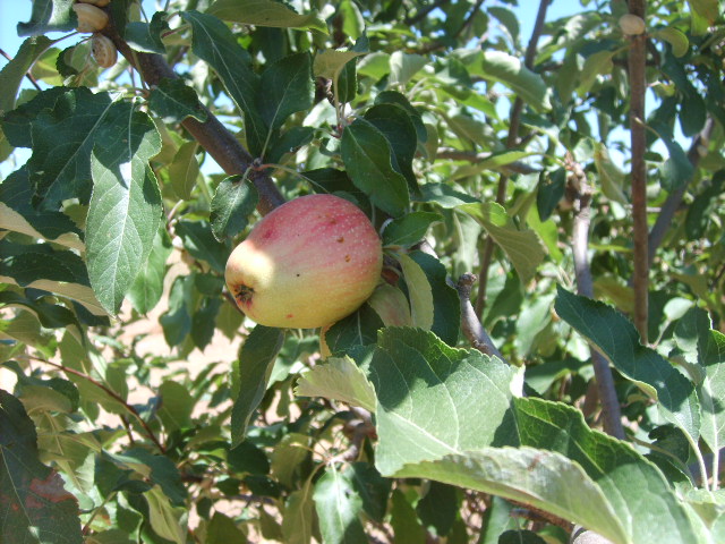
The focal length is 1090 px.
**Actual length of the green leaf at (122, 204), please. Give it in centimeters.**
Roughly 8.7 centimeters at its longest.

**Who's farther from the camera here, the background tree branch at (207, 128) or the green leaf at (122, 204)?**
The more distant is the background tree branch.

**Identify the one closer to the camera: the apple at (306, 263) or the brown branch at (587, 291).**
The apple, by the look of it.

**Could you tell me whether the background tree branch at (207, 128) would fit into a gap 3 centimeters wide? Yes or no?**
Yes.

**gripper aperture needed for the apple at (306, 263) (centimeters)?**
It's about 5.7 centimeters across.

